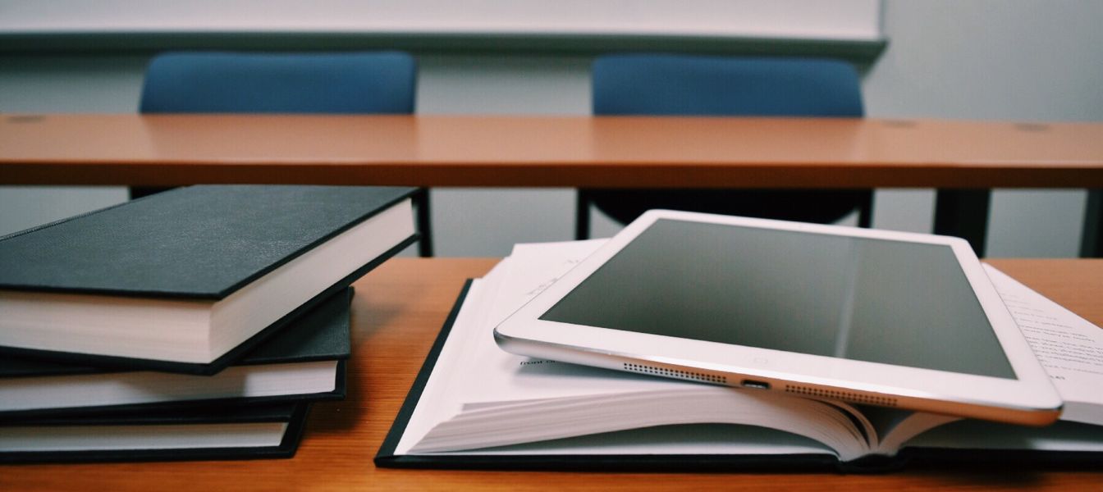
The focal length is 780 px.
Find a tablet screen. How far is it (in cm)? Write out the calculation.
Location: (792, 294)
Opposite edges: (590, 275), (987, 321)
Apparent size = √((987 - 590)² + (321 - 275)²) = 400 px
Real size ≈ 11.3 cm
Depth = focal length · real size / apparent size = 780 · 11.3 / 400 = 22.0 cm
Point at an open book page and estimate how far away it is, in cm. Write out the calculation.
Location: (588, 394)
Opposite edges: (439, 361), (866, 437)
Apparent size = √((866 - 439)² + (437 - 361)²) = 434 px
Real size ≈ 10.5 cm
Depth = focal length · real size / apparent size = 780 · 10.5 / 434 = 18.9 cm
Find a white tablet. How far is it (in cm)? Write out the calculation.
Location: (794, 316)
Opposite edges: (499, 325), (1028, 348)
Apparent size = √((1028 - 499)² + (348 - 325)²) = 529 px
Real size ≈ 13.9 cm
Depth = focal length · real size / apparent size = 780 · 13.9 / 529 = 20.5 cm
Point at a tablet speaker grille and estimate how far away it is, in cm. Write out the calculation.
Location: (842, 395)
Opposite edges: (785, 389), (896, 403)
Apparent size = √((896 - 785)² + (403 - 389)²) = 112 px
Real size ≈ 2.5 cm
Depth = focal length · real size / apparent size = 780 · 2.5 / 112 = 17.4 cm
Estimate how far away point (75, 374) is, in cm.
18.5
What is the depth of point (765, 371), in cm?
17.7
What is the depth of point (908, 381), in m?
0.172
